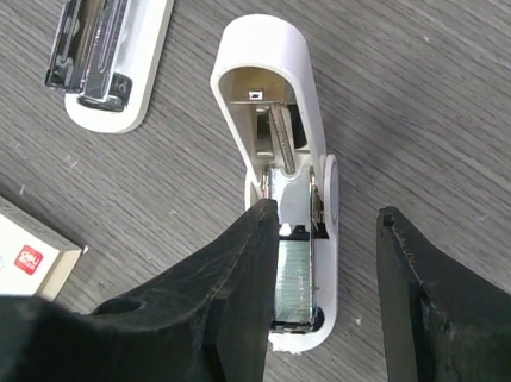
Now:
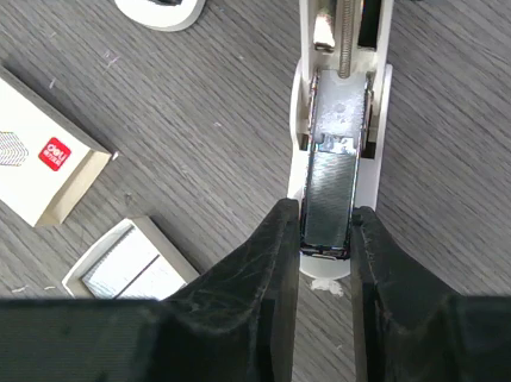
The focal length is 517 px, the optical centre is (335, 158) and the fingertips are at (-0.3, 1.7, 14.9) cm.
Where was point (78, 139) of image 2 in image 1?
[48, 244]
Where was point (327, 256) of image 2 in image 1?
[294, 332]
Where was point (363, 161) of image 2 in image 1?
[317, 241]
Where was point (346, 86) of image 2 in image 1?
[292, 181]
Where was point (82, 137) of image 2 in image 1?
[53, 238]
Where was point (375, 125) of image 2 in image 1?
[322, 209]
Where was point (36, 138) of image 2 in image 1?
[10, 247]
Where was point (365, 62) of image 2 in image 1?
[305, 159]
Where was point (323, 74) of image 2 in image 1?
[271, 173]
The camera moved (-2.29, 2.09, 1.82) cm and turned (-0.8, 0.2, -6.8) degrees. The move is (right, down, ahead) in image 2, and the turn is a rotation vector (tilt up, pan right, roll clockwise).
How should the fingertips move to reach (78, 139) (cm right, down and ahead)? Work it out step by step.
In image 1: (48, 244)
Lens distortion: small
Without the rotation = (48, 244) rotated by (0.8, -0.2, 6.8) degrees = (38, 202)
Parallax in y = 202 − 139 = 63 px
Pixels from centre = 202 − 158 = 44 px
Depth = (focal length × move down − pixels from centre × move ahead) / parallax = (517 × 2.09 − 44 × 1.82) / 63 = (1080.53 − 80.08) / 63 = 1000.45 / 63 = 15.9 cm
Right of the camera = (x − centre x) × depth / focal length = (78 − 335) × 15.9 / 517 = -7.9 cm
Down from the camera = (y − centre y) × depth / focal length = (139 − 158) × 15.9 / 517 = -0.6 cm
From the fingertips = (right, down, depth) − fingertips = (-7.9, -0.6, 15.9) − (-0.3, 1.7, 14.9) = (-7.6, -2.3, 1.0) cm
Between the fingers? no
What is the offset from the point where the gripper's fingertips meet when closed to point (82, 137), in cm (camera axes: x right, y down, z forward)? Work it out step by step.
In image 1: (53, 238)
Lens distortion: small
Without the rotation = (53, 238) rotated by (0.8, -0.2, 6.8) degrees = (44, 197)
Parallax in y = 197 − 137 = 60 px
Pixels from centre = 197 − 158 = 39 px
Depth = (focal length × move down − pixels from centre × move ahead) / parallax = (517 × 2.09 − 39 × 1.82) / 60 = (1080.53 − 70.98) / 60 = 1009.55 / 60 = 16.8 cm
Right of the camera = (x − centre x) × depth / focal length = (82 − 335) × 16.8 / 517 = -8.2 cm
Down from the camera = (y − centre y) × depth / focal length = (137 − 158) × 16.8 / 517 = -0.7 cm
From the fingertips = (right, down, depth) − fingertips = (-8.2, -0.7, 16.8) − (-0.3, 1.7, 14.9) = (-7.9, -2.4, 1.9) cm
Between the fingers? no
